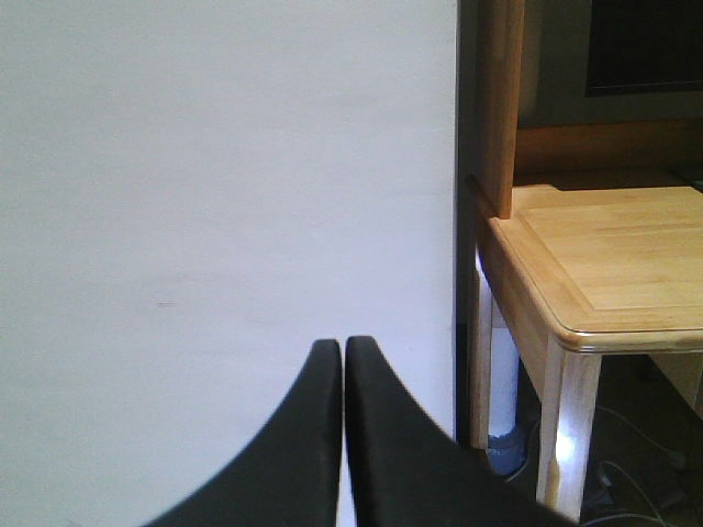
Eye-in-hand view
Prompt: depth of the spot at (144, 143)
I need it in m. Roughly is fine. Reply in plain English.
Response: Approximately 0.76 m.

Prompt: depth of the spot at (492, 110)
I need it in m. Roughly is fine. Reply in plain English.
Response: Approximately 0.71 m.

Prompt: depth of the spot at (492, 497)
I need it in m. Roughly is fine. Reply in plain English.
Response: Approximately 0.06 m.

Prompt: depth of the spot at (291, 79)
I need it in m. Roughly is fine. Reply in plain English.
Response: Approximately 0.72 m.

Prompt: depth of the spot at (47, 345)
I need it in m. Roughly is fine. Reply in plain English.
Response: Approximately 0.91 m.

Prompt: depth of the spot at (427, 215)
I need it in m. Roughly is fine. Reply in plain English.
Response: Approximately 0.79 m.

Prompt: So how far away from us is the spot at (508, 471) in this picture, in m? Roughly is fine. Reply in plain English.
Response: Roughly 1.26 m from the viewpoint.

